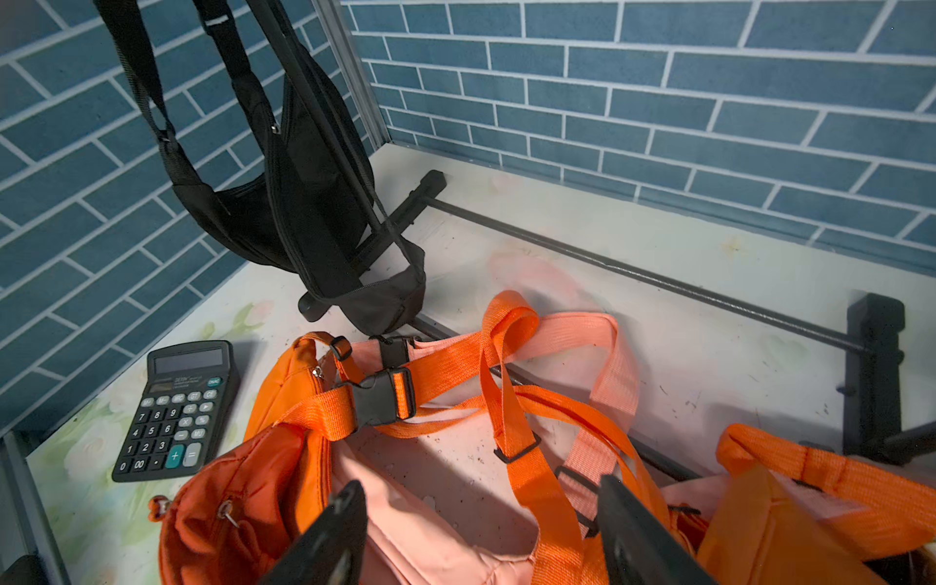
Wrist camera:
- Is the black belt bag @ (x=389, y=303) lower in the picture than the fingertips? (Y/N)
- N
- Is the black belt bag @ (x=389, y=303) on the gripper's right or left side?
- left
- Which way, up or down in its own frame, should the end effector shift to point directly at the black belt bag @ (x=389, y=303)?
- down
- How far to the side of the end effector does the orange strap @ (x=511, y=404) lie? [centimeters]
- right: 3.2 centimeters
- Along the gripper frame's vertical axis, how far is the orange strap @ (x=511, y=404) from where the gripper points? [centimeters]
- down: 11.9 centimeters
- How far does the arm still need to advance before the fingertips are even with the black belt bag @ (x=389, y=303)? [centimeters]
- 20.4 centimeters
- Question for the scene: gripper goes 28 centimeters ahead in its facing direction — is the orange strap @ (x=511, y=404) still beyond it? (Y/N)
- N
